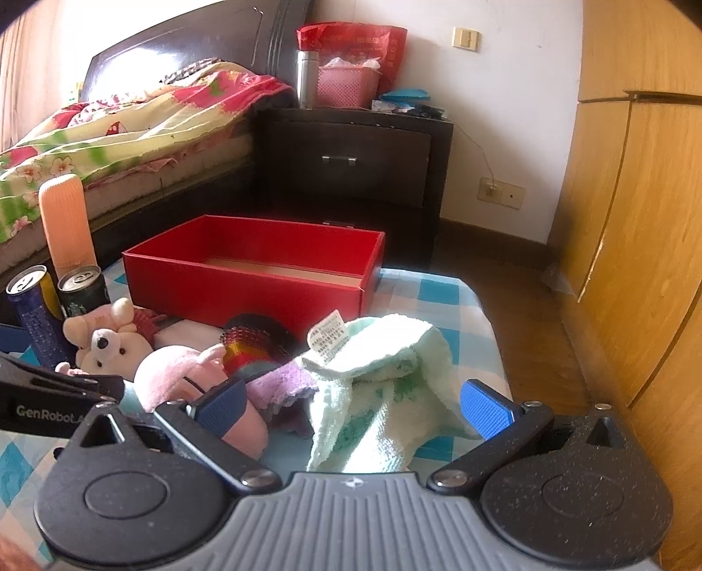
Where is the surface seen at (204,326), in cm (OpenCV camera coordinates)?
(-15.5, 2.2, 31.3)

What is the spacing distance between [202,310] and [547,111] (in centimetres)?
119.2

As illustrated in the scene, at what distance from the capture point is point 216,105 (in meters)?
0.658

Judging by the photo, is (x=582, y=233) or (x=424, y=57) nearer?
(x=582, y=233)

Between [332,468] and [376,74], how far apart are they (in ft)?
3.466

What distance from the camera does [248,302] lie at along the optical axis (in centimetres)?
29.5

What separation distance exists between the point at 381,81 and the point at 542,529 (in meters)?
1.172

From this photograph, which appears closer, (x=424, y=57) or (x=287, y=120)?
(x=287, y=120)

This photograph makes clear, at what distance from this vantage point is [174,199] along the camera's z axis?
0.599m

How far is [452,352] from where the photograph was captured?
1.080 feet

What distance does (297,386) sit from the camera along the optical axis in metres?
0.210

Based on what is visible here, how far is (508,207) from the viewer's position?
1.074 meters

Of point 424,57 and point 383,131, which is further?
point 424,57

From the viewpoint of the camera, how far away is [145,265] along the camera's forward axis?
299 millimetres

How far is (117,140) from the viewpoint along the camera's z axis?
474mm

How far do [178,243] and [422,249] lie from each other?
2.046ft

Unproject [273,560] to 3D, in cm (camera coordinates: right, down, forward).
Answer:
(-1.2, 3.7, 3.6)
